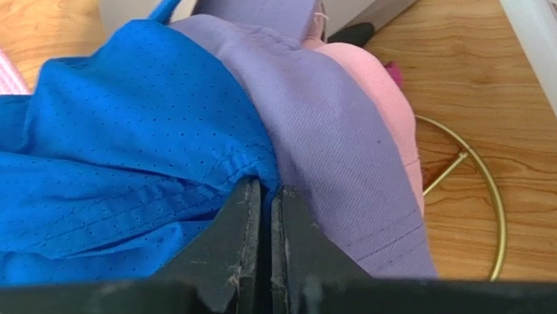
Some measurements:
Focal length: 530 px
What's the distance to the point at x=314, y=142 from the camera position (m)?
0.144 m
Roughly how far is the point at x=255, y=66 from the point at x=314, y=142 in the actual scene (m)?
0.028 m
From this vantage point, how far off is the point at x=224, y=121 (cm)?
13.9 cm
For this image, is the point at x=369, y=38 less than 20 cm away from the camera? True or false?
false
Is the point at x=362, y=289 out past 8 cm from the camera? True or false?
false
